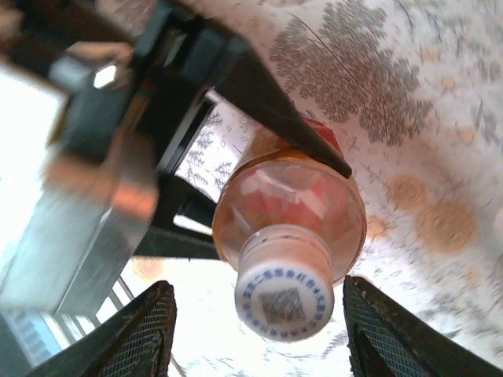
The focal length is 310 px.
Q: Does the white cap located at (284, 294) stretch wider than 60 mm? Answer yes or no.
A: No
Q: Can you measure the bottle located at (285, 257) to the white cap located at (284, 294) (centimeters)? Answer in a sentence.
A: The straight-line distance between the bottle located at (285, 257) and the white cap located at (284, 294) is 1.0 cm.
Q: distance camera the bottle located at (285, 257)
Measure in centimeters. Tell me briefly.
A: The bottle located at (285, 257) sits 8.4 cm from the camera.
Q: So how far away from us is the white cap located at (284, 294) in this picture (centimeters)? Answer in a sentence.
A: Measured from the camera, the white cap located at (284, 294) is 8.5 cm away.
